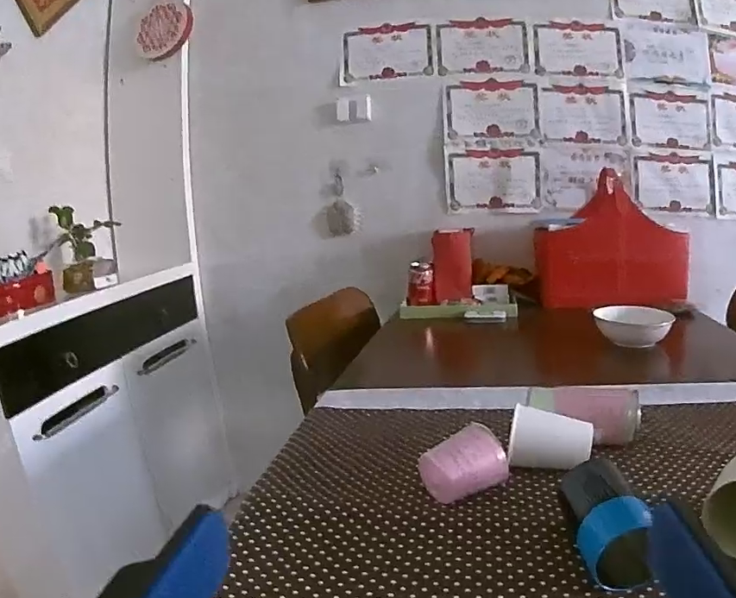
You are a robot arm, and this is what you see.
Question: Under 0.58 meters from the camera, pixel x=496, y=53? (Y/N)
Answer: N

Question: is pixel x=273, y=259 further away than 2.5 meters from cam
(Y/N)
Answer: N

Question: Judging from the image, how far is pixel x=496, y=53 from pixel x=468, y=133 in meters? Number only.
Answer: 0.27

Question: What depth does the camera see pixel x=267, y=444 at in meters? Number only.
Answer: 1.83

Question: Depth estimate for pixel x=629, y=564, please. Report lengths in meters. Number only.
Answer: 0.33

